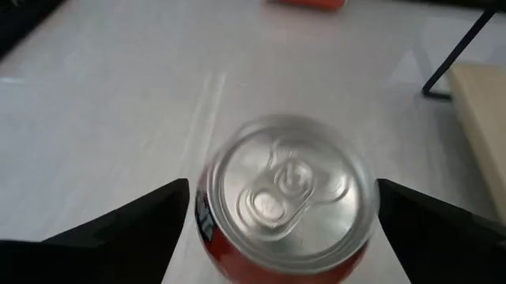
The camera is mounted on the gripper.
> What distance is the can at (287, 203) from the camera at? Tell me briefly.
Roughly 3.2 in.
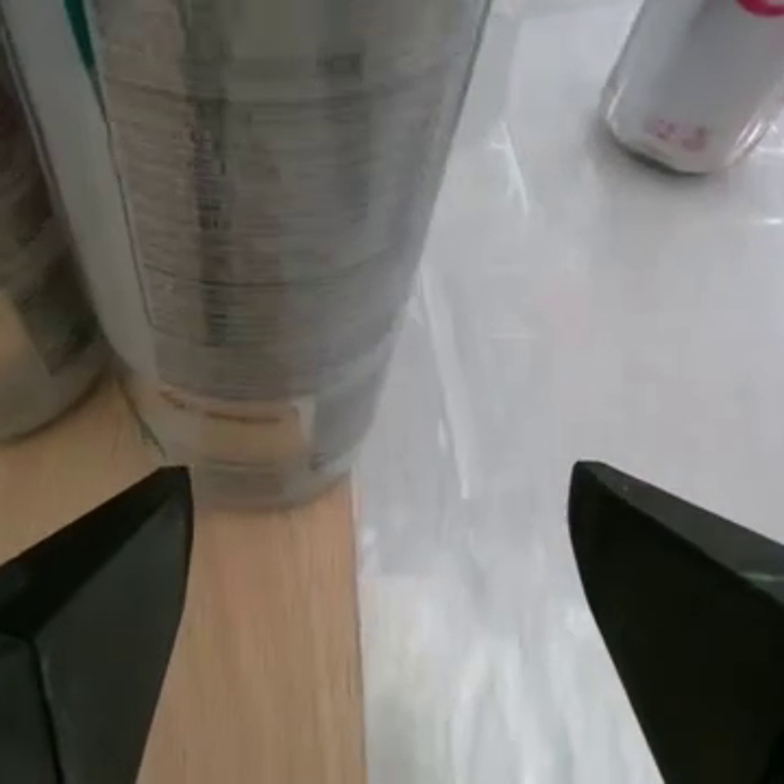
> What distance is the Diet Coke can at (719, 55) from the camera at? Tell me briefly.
Roughly 9.7 in.
